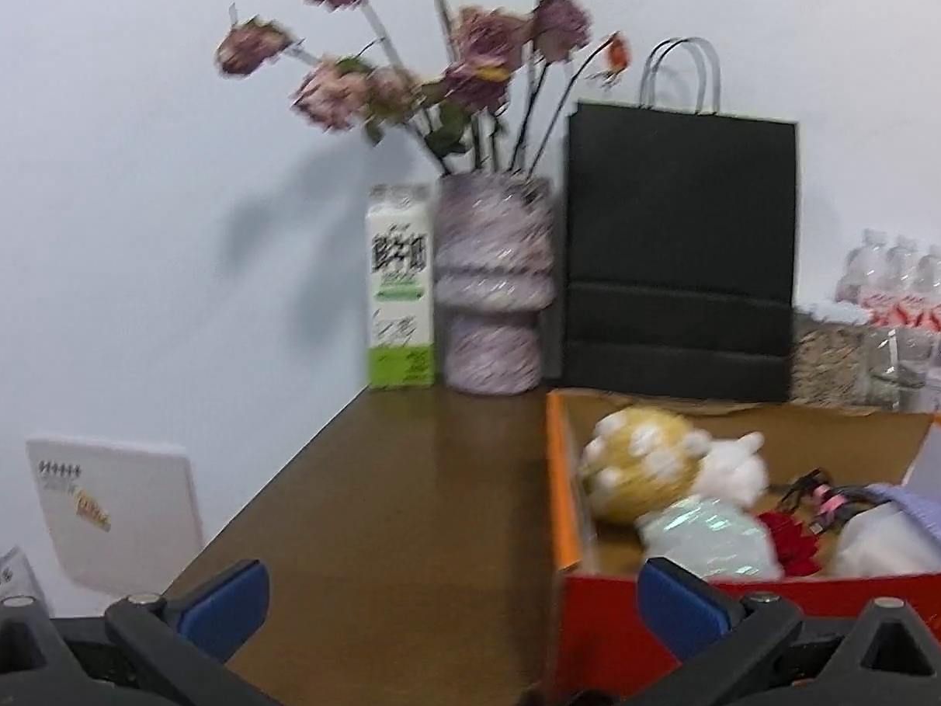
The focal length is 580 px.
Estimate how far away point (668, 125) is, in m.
0.533
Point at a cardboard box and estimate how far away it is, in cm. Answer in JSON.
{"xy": [857, 437], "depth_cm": 37.3}
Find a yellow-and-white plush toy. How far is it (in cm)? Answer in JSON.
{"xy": [642, 458], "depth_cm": 29.0}
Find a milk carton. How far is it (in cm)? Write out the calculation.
Location: (401, 227)
Opposite edges: (369, 286), (432, 285)
Span in pixels = √((432 − 369)² + (286 − 285)²) = 63 px
Real span ≈ 7.1 cm
Depth = focal length × real span ÷ span in pixels = 580 × 7.1 ÷ 63 = 65.4 cm
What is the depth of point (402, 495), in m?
0.414
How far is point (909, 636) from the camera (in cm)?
7.0
